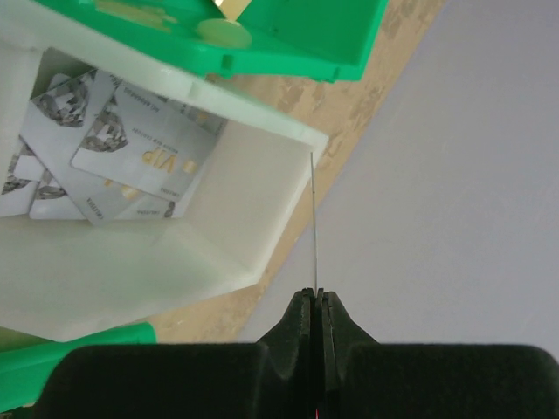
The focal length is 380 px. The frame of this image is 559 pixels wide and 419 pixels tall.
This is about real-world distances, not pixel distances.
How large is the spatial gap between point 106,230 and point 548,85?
1.642ft

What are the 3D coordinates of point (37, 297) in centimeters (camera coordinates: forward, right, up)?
(17.0, -10.1, -3.7)

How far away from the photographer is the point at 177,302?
21.6cm

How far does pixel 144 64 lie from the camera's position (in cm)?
13.6

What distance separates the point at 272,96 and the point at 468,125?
0.922 ft

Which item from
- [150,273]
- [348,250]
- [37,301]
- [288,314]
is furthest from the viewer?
[348,250]

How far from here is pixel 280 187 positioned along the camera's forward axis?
10.32 inches

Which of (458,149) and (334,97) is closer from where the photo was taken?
(334,97)

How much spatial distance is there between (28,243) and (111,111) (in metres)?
0.077

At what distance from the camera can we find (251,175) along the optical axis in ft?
0.895

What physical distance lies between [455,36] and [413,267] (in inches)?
12.47

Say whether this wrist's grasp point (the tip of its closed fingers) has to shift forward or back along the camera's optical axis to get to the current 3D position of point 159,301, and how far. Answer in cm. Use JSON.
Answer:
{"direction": "forward", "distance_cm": 6.0}

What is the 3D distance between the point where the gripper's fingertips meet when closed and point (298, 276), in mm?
361

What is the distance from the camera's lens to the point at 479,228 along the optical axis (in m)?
0.427

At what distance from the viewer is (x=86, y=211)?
22.9 centimetres

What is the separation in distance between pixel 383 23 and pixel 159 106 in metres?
0.286

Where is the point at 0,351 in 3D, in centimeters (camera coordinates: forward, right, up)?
(24.0, -16.3, -8.4)

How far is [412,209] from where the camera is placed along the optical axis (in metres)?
0.462

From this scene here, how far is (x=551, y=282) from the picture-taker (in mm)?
384

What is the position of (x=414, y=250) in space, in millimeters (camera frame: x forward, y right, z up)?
(451, 166, -50)

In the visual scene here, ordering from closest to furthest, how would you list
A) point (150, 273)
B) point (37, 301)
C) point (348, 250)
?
point (37, 301) < point (150, 273) < point (348, 250)

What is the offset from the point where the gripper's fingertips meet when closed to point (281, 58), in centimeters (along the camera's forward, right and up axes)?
(3.7, -1.3, 11.0)

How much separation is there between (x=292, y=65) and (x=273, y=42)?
0.037m

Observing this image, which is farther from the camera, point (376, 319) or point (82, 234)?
point (376, 319)

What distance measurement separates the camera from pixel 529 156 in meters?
0.421

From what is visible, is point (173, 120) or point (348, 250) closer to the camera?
point (173, 120)

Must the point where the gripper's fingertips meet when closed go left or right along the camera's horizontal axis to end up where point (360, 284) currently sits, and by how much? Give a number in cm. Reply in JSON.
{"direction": "right", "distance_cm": 8.8}
